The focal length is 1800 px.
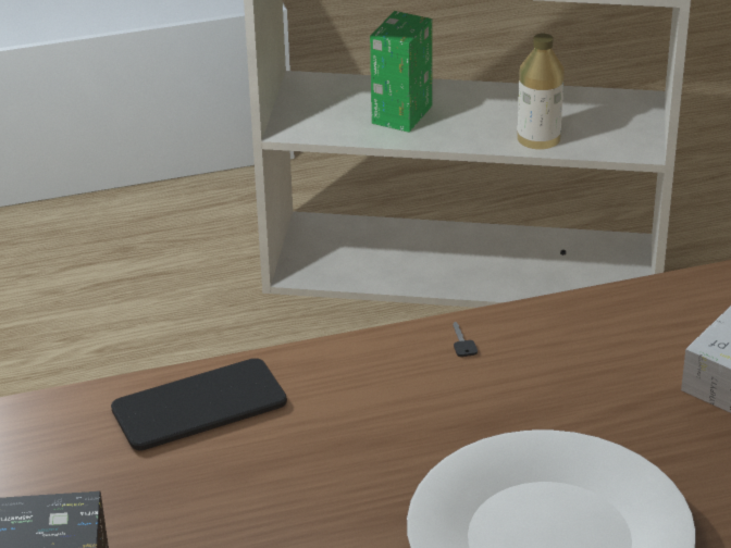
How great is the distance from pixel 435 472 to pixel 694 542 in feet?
0.713

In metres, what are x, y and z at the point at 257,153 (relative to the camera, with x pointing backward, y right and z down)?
(-2.888, -0.174, -0.193)

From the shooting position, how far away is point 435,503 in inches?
57.02

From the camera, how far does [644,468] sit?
147.3 cm

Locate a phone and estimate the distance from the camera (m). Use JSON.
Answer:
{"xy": [198, 403], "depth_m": 1.564}

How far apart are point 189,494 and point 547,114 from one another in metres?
1.454

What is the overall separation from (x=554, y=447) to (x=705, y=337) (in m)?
0.176

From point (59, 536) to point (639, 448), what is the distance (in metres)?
0.497

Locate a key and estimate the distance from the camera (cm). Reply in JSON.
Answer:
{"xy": [463, 345], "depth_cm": 163.2}

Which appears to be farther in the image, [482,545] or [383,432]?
[383,432]

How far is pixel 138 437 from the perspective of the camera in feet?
5.017

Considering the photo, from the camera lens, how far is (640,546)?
4.643 feet

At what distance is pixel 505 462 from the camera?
1490 mm

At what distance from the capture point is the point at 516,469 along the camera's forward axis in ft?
4.879

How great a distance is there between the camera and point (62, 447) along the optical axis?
5.031 ft

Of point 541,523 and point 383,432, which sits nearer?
point 541,523

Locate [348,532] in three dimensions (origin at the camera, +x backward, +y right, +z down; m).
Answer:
(-1.444, -0.014, 0.208)

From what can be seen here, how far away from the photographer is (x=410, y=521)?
1426 millimetres
